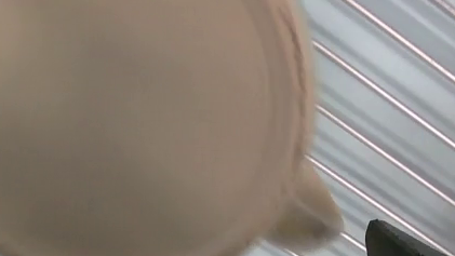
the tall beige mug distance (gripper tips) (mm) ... 87
